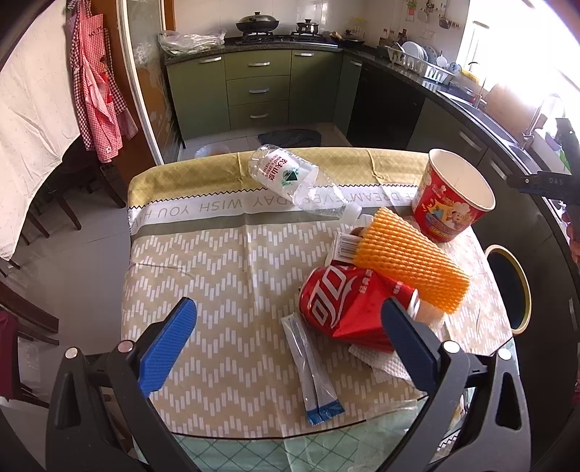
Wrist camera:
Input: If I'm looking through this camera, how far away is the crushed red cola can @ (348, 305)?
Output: around 0.194 m
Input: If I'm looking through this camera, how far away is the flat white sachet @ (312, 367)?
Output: around 0.187 m
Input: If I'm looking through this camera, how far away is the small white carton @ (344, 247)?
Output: around 0.233 m
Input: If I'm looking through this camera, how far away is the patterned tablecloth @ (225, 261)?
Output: around 0.276 m
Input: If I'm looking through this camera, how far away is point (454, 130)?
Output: around 0.653 m
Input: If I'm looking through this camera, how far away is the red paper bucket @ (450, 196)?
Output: around 0.241 m
